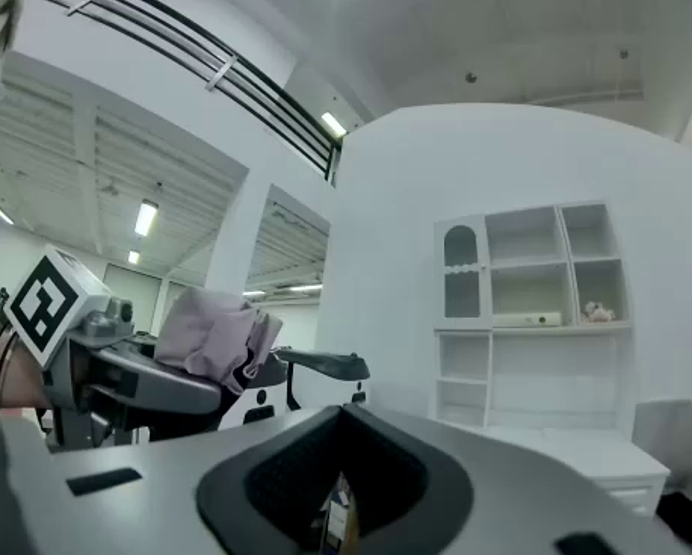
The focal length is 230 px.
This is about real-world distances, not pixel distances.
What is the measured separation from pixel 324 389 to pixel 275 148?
6.393ft

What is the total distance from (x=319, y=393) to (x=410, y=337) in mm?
711

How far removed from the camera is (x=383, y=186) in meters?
2.01

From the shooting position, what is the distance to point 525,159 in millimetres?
1260

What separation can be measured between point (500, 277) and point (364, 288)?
3.236 feet

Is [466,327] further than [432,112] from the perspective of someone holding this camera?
No

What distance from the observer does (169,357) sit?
0.442ft

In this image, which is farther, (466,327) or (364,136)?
(364,136)

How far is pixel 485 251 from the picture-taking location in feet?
3.57

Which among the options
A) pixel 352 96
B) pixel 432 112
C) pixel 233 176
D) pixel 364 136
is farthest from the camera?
pixel 352 96

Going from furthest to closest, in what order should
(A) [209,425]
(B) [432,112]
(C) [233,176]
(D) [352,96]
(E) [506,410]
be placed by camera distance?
(D) [352,96]
(B) [432,112]
(C) [233,176]
(E) [506,410]
(A) [209,425]

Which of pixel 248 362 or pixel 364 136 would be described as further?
pixel 364 136

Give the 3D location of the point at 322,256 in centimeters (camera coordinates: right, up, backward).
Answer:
(-38.0, 34.8, -370.8)

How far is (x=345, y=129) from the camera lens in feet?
13.31

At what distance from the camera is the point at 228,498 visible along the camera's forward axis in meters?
0.04

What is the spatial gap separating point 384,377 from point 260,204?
157.1cm

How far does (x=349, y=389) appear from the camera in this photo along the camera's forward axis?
1.12 meters

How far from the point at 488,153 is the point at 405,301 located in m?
1.27

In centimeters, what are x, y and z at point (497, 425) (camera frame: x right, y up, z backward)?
(83.4, -78.3, -95.9)

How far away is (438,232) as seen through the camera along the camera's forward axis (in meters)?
1.29

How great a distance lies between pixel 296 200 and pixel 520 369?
2091 mm

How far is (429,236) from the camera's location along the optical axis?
157.5 centimetres

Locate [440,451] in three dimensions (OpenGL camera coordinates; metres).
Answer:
(0.032, -0.057, -0.060)
